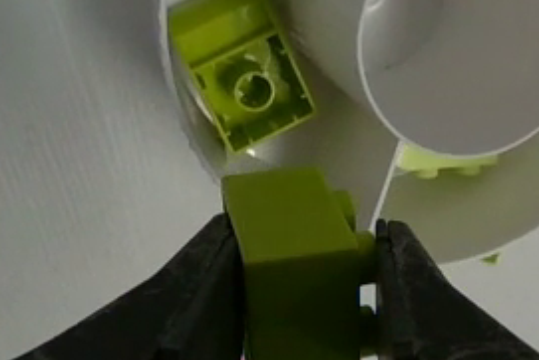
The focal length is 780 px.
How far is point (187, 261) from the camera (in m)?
0.117
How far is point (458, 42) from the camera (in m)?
0.257
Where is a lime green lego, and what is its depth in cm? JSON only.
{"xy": [225, 32], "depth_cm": 24.7}
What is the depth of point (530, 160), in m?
0.260
